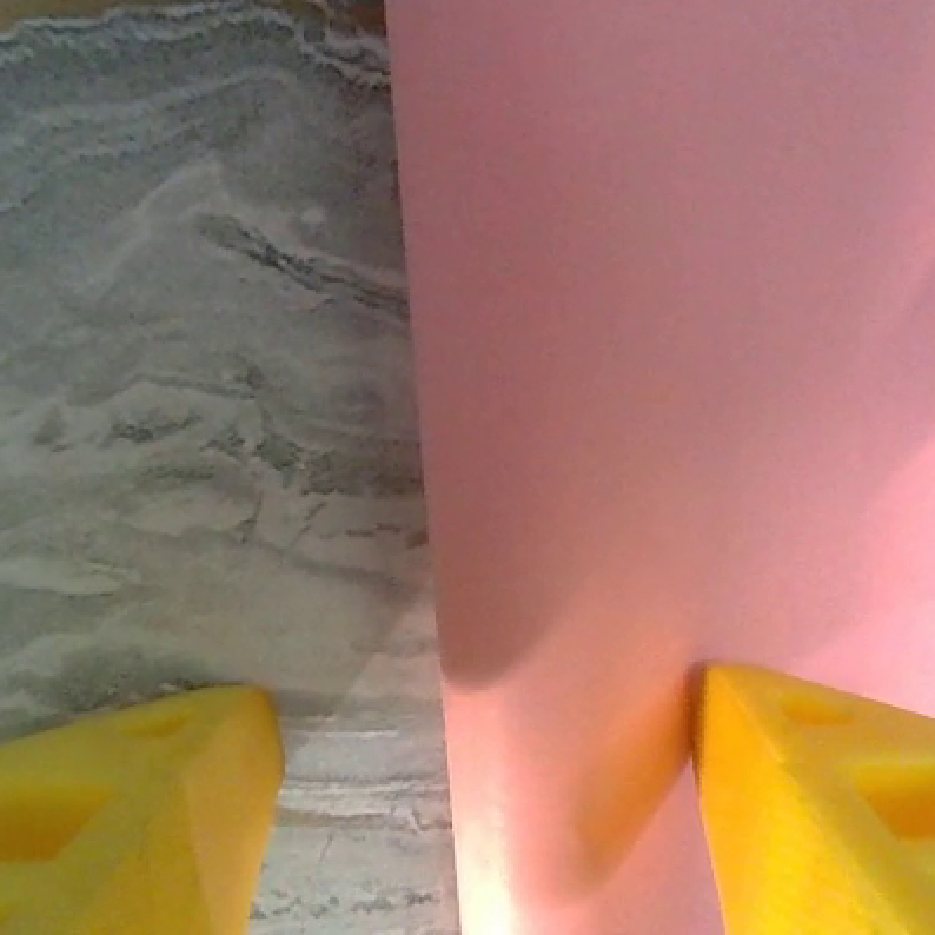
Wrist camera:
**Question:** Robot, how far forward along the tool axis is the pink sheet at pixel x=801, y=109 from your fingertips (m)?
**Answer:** 0.017 metres

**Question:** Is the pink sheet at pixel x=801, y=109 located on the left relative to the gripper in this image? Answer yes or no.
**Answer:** No

